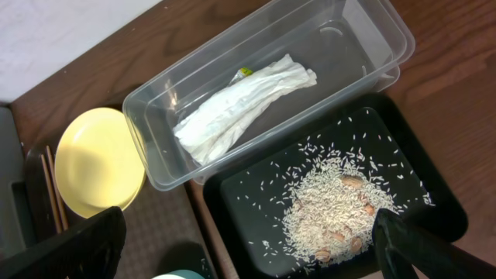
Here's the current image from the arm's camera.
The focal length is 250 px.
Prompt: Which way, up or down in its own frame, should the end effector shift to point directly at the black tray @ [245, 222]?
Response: Go down.

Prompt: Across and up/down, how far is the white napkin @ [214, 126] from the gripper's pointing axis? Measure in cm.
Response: It's 4.5 centimeters left and 5.9 centimeters down.

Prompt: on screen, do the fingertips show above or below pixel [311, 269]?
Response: The fingertips appear above pixel [311, 269] in the picture.

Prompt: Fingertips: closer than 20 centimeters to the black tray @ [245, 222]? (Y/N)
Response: N

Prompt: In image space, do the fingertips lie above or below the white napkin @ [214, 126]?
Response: In the frame, the fingertips are below the white napkin @ [214, 126].

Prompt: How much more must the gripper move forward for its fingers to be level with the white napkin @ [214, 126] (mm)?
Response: About 252 millimeters.

